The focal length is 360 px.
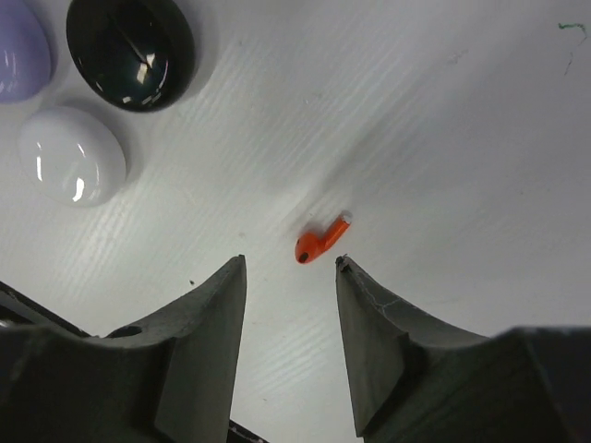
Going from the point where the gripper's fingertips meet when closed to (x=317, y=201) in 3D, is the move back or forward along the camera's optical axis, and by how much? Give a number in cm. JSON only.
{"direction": "forward", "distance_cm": 2.3}

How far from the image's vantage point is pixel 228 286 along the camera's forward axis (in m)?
0.108

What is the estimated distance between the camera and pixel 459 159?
0.151 m

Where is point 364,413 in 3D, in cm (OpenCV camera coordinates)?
(1.8, 5.0, 9.4)

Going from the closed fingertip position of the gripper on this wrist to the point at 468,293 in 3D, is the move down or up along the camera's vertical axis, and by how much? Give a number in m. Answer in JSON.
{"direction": "down", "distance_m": 0.020}

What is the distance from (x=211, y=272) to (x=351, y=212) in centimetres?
8.8

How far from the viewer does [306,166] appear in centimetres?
16.4

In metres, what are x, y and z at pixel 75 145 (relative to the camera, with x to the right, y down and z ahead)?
(-0.100, -0.035, 0.162)

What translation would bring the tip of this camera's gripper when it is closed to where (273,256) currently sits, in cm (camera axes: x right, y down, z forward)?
(-1.0, 0.1, 4.3)

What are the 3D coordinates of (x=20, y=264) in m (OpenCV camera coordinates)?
(-0.176, 0.027, 0.229)

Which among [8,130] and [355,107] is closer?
[355,107]

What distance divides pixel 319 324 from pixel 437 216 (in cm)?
9.3

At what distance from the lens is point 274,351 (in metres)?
0.231

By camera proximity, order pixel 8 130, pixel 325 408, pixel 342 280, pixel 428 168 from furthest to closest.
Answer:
1. pixel 325 408
2. pixel 8 130
3. pixel 428 168
4. pixel 342 280

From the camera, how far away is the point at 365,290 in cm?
10.3

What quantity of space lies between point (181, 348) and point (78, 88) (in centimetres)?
15.0

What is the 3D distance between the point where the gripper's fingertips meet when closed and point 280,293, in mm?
61

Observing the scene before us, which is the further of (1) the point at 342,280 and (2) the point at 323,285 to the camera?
(2) the point at 323,285

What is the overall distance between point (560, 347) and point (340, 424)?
0.867ft

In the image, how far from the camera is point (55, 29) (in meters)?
0.150

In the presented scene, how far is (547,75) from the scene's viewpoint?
0.131 metres

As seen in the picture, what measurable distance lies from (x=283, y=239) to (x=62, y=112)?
0.382ft

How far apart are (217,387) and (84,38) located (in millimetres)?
130

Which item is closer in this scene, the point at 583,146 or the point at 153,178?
the point at 583,146

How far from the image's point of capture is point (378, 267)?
185 millimetres

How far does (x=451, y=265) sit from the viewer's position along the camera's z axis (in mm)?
178

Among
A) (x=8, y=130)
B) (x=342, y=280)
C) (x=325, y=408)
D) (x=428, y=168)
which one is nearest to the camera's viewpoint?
(x=342, y=280)
